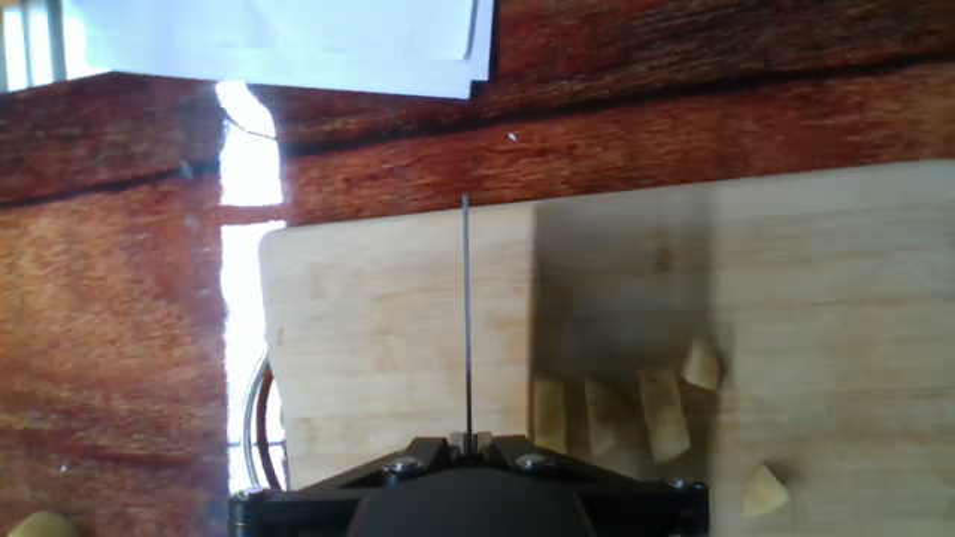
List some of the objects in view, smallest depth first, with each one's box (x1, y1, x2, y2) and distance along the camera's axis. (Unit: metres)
1. wooden cutting board: [263, 163, 955, 536]; 0.297 m
2. potato piece: [639, 367, 691, 462]; 0.298 m
3. potato piece: [682, 337, 719, 391]; 0.306 m
4. potato piece: [743, 462, 791, 518]; 0.308 m
5. potato piece: [585, 377, 630, 456]; 0.315 m
6. potato piece: [533, 379, 567, 453]; 0.321 m
7. white paper sheet: [81, 0, 494, 98]; 0.339 m
8. wooden cutting board: [261, 204, 534, 488]; 0.340 m

